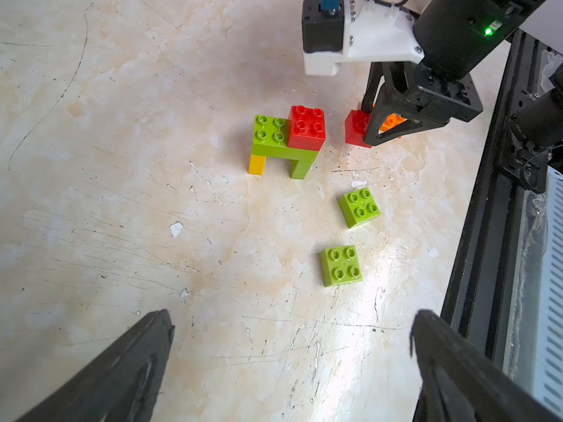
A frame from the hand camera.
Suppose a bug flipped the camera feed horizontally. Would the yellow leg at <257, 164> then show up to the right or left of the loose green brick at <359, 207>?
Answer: right
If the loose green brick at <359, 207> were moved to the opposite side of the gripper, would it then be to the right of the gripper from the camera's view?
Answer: no
